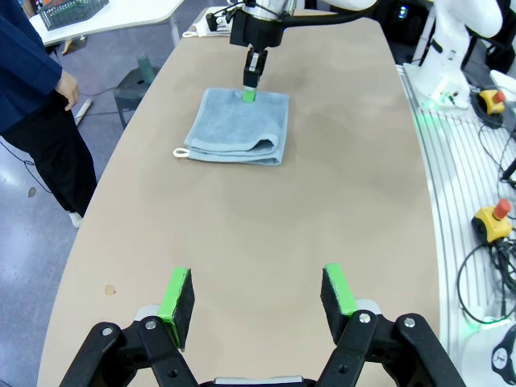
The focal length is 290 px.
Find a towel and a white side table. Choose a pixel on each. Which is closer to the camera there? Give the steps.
Towel: pixel (239, 128), depth ≈ 53.9 cm
White side table: pixel (129, 13), depth ≈ 91.9 cm
Compare the depths: 53.9 < 91.9
Answer: towel
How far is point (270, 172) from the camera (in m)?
0.49
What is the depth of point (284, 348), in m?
0.35
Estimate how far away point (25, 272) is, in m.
1.28
